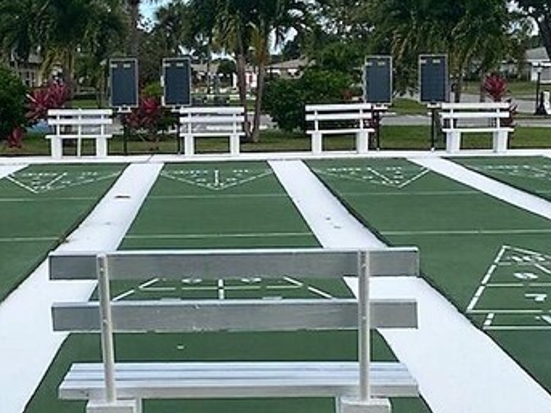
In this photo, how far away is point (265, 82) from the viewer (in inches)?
1273

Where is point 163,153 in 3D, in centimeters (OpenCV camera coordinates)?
(-247, -116, 2356)

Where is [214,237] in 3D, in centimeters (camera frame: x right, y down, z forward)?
(-58, 29, 1032)

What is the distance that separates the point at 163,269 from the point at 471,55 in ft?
83.4

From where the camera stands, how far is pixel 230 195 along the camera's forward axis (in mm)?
13936

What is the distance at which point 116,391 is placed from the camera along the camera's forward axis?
12.1 feet

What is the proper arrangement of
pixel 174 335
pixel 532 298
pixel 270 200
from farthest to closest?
pixel 270 200 > pixel 532 298 > pixel 174 335

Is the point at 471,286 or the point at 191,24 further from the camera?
the point at 191,24

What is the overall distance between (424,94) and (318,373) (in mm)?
20857

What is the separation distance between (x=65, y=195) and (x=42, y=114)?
11925mm

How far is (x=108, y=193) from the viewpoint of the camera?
14278 millimetres

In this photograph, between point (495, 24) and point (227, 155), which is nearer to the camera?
point (227, 155)

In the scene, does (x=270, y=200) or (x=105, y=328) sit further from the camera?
(x=270, y=200)

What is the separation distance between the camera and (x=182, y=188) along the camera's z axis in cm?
1488

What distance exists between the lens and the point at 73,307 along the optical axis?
370cm

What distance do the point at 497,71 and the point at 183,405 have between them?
26770mm

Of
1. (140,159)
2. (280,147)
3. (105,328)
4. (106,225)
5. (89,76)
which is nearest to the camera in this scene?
(105,328)

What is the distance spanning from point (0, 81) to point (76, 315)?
24827 millimetres

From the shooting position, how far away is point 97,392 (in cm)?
366

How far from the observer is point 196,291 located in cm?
756

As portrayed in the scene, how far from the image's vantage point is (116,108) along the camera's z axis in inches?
954

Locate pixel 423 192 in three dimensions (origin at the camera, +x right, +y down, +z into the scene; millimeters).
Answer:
(1885, -188, 13961)

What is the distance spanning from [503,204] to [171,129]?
1646cm
